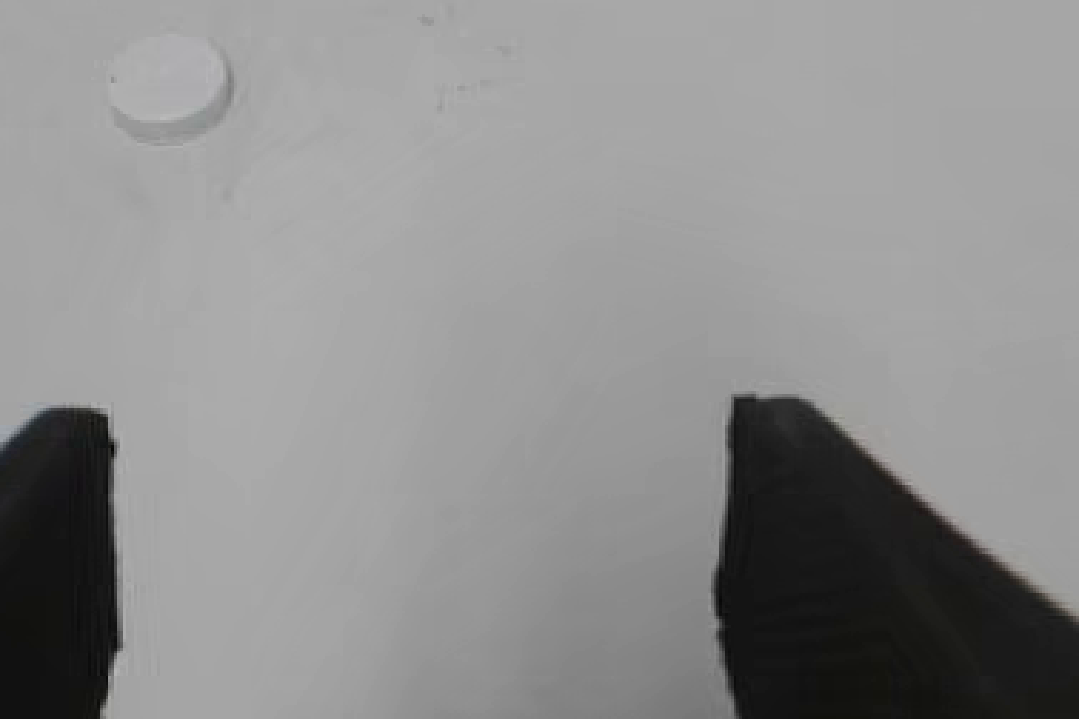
In this picture, how far from the camera is the white cap at (169, 81)?
46.2 cm.

For my lab report, what is the width of the white cap at (169, 81)?
4.0 cm.

